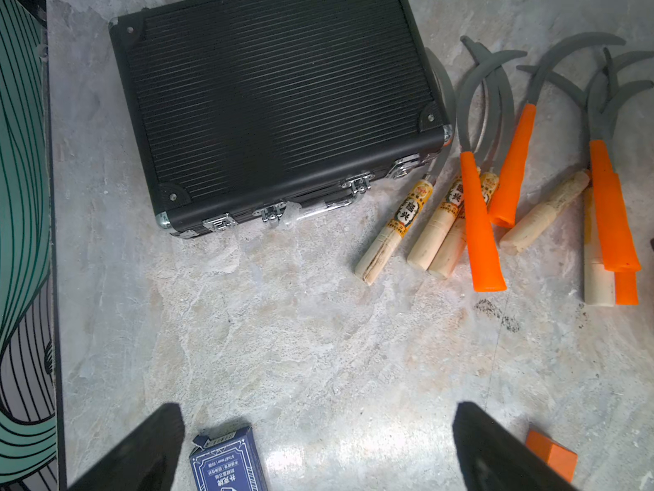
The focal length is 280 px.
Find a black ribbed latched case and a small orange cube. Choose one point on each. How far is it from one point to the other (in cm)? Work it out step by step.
Black ribbed latched case: at (282, 97), depth ≈ 27.0 cm
Small orange cube: at (558, 457), depth ≈ 27.9 cm
Difference in the image plane ≈ 43.2 cm
Depth difference = 27.9 − 27.0 = 0.9 cm
Distance = √(difference in the image plane² + depth difference²) = √(43.2² + 0.9²) = 43.2 cm
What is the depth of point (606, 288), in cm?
30.5
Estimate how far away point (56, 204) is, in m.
0.313
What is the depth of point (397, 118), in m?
0.272
